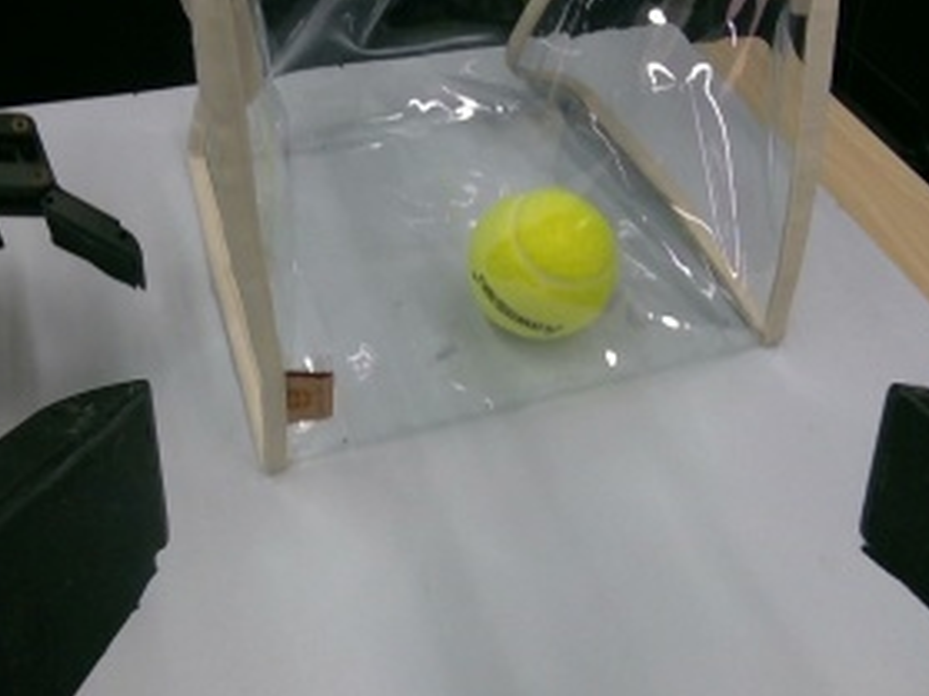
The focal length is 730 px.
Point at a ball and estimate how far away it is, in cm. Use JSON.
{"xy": [544, 264], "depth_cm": 30.0}
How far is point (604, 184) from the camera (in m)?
0.415
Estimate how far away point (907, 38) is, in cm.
137.9
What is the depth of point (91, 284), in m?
0.347
